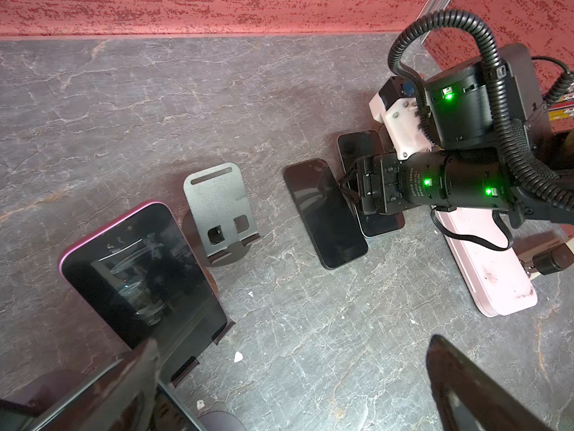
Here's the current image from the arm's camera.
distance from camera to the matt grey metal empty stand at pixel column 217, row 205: 27 cm
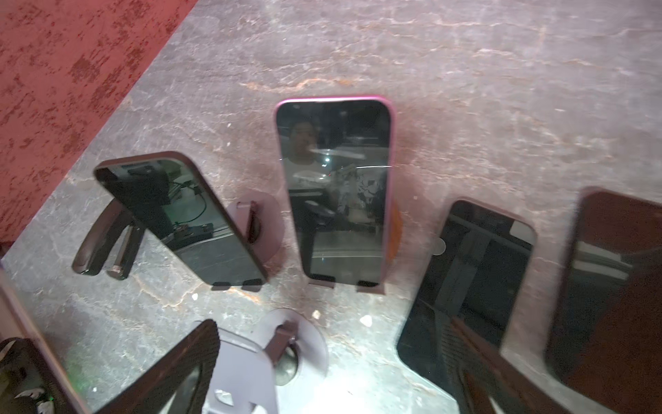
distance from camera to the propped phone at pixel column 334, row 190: 16 cm
